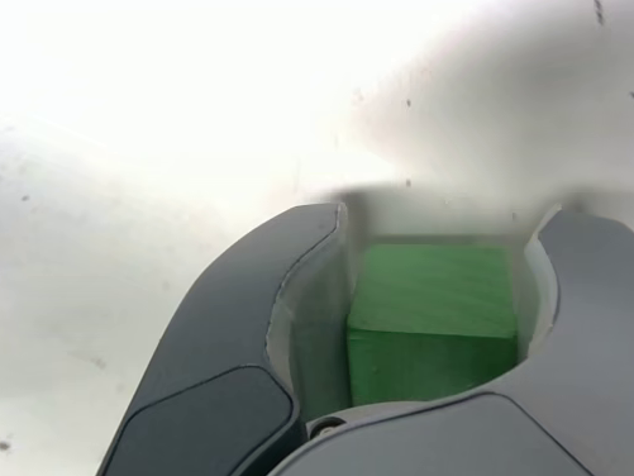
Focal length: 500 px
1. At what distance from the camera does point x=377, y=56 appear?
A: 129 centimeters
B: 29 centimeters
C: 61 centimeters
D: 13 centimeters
D: 13 centimeters
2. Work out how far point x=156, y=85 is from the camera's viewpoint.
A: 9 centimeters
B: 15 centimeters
B: 15 centimeters
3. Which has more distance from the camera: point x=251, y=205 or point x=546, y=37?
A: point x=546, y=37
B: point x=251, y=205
B: point x=251, y=205
